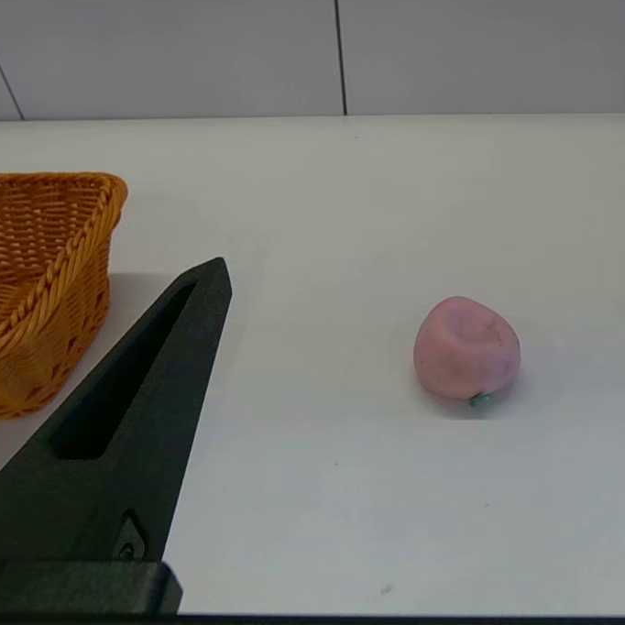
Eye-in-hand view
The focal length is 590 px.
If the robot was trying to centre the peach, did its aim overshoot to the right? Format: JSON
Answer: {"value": "no"}
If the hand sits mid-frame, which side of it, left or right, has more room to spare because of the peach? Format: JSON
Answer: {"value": "left"}
